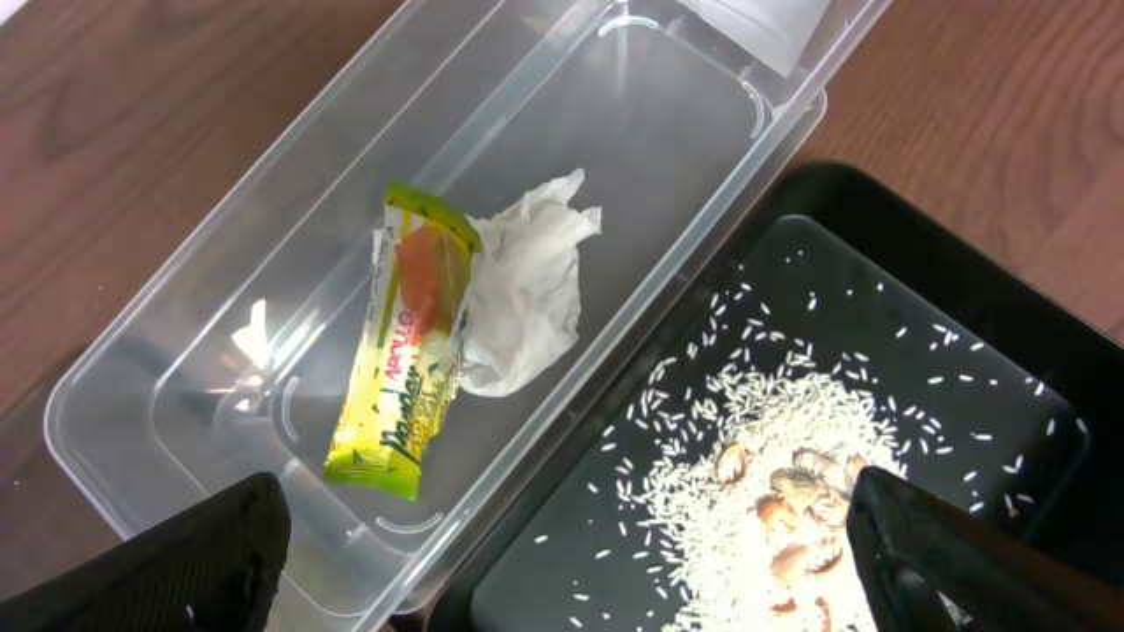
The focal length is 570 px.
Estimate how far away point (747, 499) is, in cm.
25.4
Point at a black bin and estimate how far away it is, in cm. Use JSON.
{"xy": [984, 387], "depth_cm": 25.7}
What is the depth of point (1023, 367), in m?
0.257
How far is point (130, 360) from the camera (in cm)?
19.9
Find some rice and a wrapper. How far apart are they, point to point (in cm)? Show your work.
Rice: pixel (771, 474), depth ≈ 25.5 cm
Wrapper: pixel (418, 359), depth ≈ 23.9 cm
Gap in the image plane ≈ 16.3 cm
Depth gap = 25.5 − 23.9 = 1.6 cm
Distance = √(gap in the image plane² + depth gap²) = √(16.3² + 1.6²) = 16.4 cm
